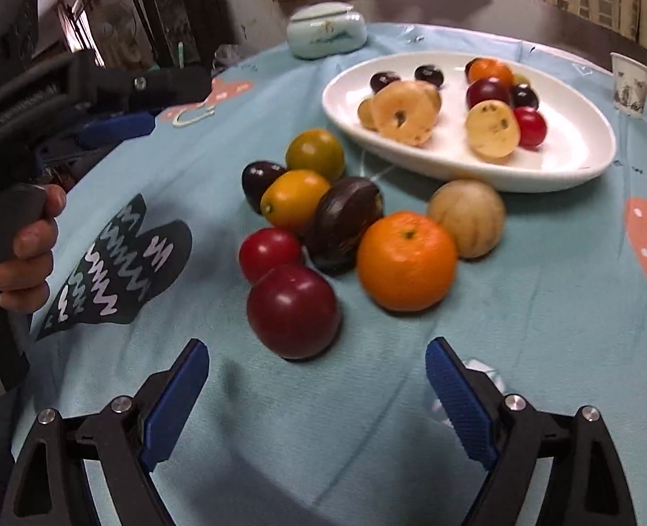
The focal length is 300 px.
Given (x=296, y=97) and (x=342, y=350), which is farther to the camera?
(x=296, y=97)

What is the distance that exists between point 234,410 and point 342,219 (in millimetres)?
98

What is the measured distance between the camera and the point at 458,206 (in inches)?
5.00

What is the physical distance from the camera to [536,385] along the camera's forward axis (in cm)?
9.7

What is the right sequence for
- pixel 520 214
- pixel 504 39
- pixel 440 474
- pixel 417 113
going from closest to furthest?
pixel 440 474 < pixel 520 214 < pixel 417 113 < pixel 504 39

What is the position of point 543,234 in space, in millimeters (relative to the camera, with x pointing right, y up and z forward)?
(126, 16, 136)

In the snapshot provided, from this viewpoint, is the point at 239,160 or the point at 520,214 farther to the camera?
the point at 239,160

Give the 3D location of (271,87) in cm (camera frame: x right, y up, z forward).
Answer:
(-6.6, 22.5, 33.2)

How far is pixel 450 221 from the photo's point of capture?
12.9 centimetres

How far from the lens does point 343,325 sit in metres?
0.135

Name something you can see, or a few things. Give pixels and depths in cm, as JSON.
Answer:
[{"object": "dark red plum", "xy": [293, 312], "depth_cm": 10.8}, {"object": "tan round fruit", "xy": [467, 217], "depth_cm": 12.5}, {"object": "small red fruit", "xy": [270, 253], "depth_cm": 13.9}, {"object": "tablecloth", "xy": [542, 284], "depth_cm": 12.1}, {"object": "dark brown oval fruit", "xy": [345, 223], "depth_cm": 12.8}]

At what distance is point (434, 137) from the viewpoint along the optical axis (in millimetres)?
200

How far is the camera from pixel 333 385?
4.67 inches

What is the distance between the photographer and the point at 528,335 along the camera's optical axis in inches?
4.35

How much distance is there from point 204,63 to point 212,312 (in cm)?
163.3

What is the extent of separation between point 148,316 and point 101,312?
4.5 centimetres

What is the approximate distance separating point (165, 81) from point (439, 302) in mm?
155

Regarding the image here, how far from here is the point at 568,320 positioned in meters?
0.107
